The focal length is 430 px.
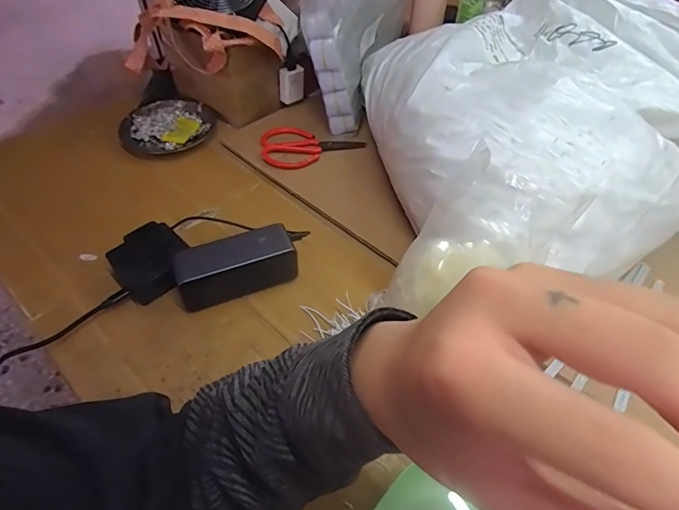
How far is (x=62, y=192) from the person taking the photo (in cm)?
76.7

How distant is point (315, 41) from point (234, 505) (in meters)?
0.584

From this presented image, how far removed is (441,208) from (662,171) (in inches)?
9.46

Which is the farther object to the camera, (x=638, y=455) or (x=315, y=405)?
(x=315, y=405)

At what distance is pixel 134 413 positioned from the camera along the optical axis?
11.06 inches

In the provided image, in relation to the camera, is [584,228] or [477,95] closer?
[584,228]

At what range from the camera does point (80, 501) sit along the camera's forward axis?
21.9 cm

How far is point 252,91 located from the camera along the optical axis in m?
0.695

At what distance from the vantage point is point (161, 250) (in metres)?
0.491

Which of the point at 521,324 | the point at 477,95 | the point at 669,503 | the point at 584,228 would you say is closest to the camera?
the point at 669,503

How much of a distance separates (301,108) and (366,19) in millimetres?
180

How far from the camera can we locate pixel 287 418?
218mm

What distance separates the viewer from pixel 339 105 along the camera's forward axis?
669 millimetres

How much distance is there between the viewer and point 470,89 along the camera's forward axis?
0.489 m

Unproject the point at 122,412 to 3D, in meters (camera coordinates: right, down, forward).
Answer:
(-0.142, 0.103, 0.281)

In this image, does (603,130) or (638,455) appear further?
(603,130)

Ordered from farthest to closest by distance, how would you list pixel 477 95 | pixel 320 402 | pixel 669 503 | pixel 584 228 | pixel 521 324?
pixel 477 95, pixel 584 228, pixel 320 402, pixel 521 324, pixel 669 503

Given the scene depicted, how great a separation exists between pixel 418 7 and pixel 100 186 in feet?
2.295

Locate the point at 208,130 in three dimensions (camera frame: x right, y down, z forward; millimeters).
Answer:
(-216, -205, 706)

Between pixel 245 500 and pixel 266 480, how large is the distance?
30 mm

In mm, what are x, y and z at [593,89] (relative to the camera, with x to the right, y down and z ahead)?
(266, -173, 449)

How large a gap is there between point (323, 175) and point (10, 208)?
0.597 metres

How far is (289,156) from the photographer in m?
0.662
